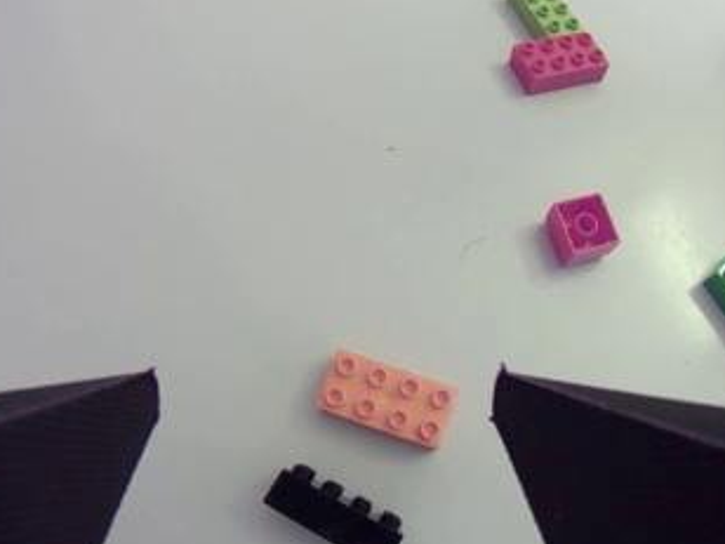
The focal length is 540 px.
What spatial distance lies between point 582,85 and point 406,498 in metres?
0.28

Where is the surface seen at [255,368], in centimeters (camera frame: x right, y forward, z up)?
(-5.6, 27.7, -5.2)

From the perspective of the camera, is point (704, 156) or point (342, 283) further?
point (704, 156)

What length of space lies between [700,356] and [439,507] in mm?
174

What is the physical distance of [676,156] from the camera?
31.3 cm

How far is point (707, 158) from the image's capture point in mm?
312

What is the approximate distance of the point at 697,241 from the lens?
0.957ft

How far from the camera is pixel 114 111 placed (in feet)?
1.12

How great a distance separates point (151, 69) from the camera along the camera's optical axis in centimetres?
35.2

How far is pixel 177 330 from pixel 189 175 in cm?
10.0

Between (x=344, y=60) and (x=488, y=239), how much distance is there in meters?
0.16

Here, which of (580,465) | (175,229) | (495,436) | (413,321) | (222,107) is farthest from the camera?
(222,107)

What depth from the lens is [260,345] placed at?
28.2 cm

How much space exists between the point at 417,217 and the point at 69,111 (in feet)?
0.88

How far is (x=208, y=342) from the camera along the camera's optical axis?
282mm

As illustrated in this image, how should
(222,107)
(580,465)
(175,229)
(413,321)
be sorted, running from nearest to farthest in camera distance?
(580,465)
(413,321)
(175,229)
(222,107)

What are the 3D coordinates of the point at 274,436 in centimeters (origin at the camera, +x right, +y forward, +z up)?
(-4.4, 26.4, -8.5)

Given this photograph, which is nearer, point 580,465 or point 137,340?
point 580,465

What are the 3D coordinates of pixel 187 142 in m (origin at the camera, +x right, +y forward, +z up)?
(-0.114, 0.328, 0.084)

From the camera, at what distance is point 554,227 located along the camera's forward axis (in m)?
0.28

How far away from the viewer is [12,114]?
34.9 cm

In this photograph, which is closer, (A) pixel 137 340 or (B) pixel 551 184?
(A) pixel 137 340

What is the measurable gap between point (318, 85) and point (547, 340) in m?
0.21
